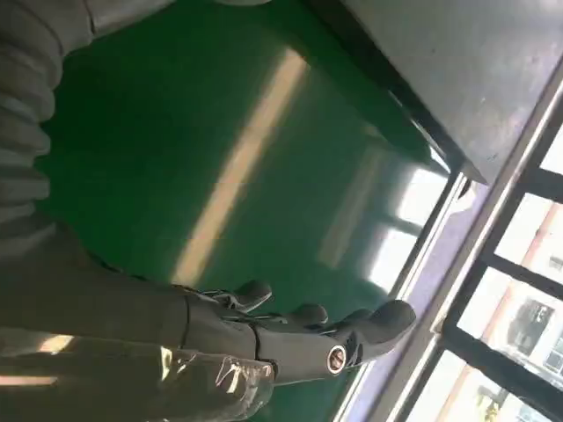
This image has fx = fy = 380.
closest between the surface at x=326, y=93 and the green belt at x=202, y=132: the green belt at x=202, y=132
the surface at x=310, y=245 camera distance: 45.0 cm
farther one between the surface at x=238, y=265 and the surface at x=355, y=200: the surface at x=355, y=200
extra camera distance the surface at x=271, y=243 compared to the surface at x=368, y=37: 8.6 cm
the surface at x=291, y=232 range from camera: 42.3 cm
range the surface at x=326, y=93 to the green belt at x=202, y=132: 13.9 cm
